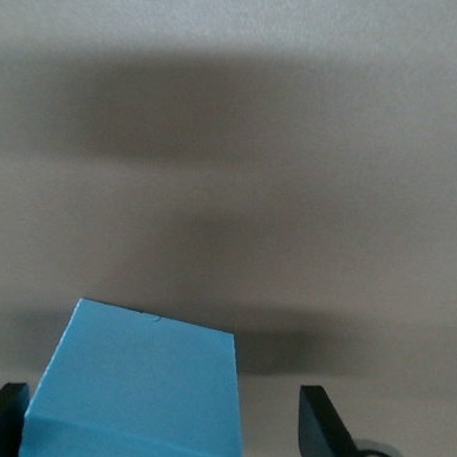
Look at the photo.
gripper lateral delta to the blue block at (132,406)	left by 0.7 cm
